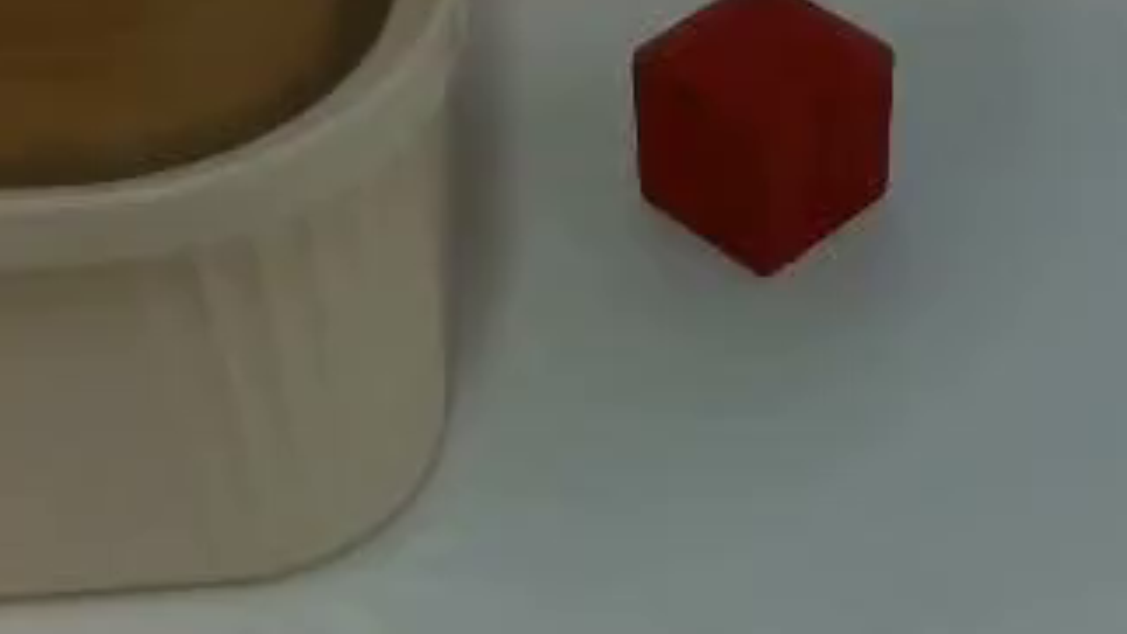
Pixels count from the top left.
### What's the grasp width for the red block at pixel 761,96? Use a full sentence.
Edge to edge, the red block at pixel 761,96 spans 7.5cm.

